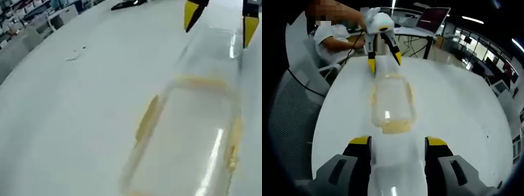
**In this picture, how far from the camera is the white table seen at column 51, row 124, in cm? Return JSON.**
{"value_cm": 27.5}

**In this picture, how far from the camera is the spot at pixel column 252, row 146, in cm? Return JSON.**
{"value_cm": 14.2}

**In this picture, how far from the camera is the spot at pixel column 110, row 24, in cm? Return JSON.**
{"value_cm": 57.3}

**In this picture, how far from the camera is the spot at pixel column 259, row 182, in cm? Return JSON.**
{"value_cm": 11.3}

